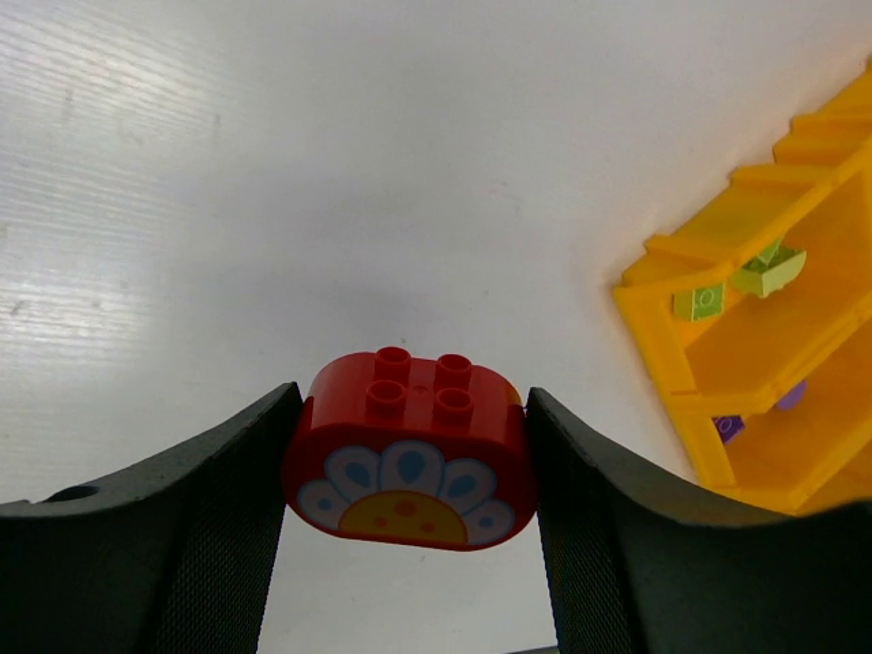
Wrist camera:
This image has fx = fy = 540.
**The purple brick seen at column 733, row 425 and the red lego seen at column 406, row 453: which one is nearer to the camera?**
the red lego

**For the log: distance between the red lego seen at column 406, row 453 and the purple brick seen at column 733, row 425?**
approximately 43.9 centimetres

**3 centimetres of clearance, enough for the red lego seen at column 406, row 453?**
nope

